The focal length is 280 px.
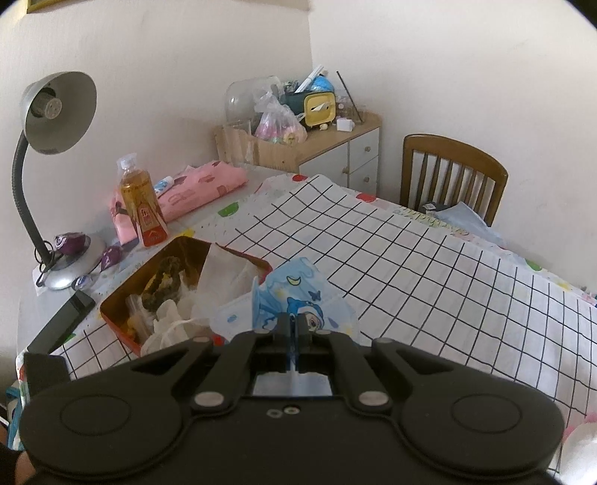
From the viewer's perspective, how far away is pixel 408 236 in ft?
1.549

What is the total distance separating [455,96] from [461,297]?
884 mm

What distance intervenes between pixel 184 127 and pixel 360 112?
2.424 ft

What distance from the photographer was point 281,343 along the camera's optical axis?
9.9 centimetres

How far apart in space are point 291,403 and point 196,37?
3.206ft

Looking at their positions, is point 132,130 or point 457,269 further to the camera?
point 132,130

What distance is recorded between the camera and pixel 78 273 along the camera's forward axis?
0.444 metres

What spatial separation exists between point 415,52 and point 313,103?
0.480 meters

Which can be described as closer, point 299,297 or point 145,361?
point 145,361

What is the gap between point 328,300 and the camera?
164 millimetres

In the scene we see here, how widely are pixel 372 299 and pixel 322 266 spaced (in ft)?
0.329

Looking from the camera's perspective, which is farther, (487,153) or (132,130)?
(487,153)

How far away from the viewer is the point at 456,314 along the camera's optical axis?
333mm

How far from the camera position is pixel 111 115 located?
56.6 centimetres

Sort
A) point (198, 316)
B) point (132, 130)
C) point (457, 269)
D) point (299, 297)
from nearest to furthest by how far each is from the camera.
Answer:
point (299, 297) < point (198, 316) < point (457, 269) < point (132, 130)

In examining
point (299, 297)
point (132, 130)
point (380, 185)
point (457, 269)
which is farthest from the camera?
point (380, 185)

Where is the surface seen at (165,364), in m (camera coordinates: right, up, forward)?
(-0.039, -0.033, 0.073)

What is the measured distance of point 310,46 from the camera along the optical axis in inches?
40.29

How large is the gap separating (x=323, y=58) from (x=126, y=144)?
3.058 feet

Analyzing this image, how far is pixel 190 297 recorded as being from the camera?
0.299 meters

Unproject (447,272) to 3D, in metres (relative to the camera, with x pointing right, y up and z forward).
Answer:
(0.245, -0.028, 0.396)

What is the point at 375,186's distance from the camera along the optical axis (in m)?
1.231

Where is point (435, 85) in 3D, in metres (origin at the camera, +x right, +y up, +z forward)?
(0.547, 0.654, 0.828)
